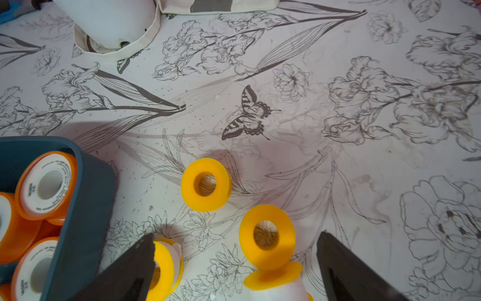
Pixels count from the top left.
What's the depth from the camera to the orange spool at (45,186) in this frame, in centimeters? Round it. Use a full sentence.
Relative to the camera, the orange spool at (45,186) sits at a depth of 20 centimeters.
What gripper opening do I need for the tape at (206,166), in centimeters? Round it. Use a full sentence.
The real width of the tape at (206,166) is roughly 6 centimeters.
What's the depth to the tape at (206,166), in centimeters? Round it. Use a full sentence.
Along the camera's viewing axis, the tape at (206,166) is 20 centimeters out.
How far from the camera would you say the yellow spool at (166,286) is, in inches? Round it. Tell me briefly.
The yellow spool at (166,286) sits 7 inches from the camera.
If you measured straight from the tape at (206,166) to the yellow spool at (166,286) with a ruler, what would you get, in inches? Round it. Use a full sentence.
Going straight from the tape at (206,166) to the yellow spool at (166,286) covers 5 inches.
